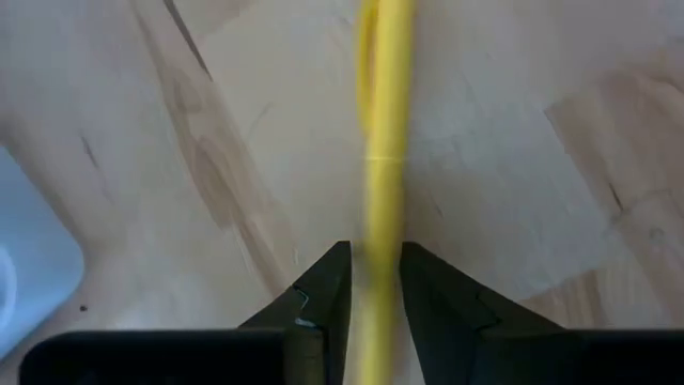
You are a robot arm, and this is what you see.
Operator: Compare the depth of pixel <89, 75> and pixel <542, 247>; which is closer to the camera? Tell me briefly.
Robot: Closer: pixel <542, 247>
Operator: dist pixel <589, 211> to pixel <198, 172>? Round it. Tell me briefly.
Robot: Estimated: 5 inches.
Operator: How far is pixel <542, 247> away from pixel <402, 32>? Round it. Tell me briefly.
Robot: That's roughly 3 inches.
